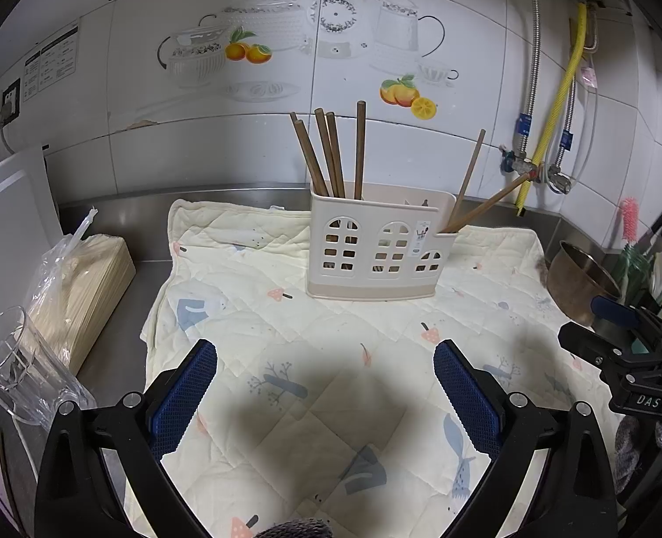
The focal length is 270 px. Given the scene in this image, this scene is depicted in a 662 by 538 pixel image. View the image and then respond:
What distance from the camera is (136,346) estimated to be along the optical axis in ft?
0.852

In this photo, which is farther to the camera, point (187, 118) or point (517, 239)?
point (517, 239)

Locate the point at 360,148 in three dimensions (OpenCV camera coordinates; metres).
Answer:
(0.027, -0.108, 0.225)

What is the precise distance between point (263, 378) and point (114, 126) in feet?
1.407

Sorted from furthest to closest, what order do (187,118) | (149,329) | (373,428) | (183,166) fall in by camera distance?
(183,166) > (187,118) > (149,329) > (373,428)

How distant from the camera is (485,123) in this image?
14.65 inches

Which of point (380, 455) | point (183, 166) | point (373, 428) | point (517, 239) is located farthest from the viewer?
point (517, 239)

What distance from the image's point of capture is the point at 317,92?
1.055 feet

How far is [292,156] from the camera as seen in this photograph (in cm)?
37.3

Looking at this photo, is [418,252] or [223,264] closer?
[418,252]

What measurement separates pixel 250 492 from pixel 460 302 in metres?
0.365

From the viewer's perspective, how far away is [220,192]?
1.172 ft

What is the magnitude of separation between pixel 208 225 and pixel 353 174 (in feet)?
0.765

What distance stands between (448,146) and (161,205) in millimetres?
474

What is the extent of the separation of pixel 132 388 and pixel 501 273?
60.9cm

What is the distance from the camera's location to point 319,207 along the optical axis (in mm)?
285

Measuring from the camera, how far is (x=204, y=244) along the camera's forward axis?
0.371m

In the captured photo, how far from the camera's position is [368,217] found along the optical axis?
0.957 feet

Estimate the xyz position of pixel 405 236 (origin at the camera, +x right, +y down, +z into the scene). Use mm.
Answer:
(88, -38, 310)

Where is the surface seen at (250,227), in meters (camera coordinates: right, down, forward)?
(-0.115, -0.059, 0.371)

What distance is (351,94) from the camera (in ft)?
1.081

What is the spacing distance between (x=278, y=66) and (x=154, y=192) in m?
0.264

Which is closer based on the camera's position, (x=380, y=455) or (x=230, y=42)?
(x=380, y=455)
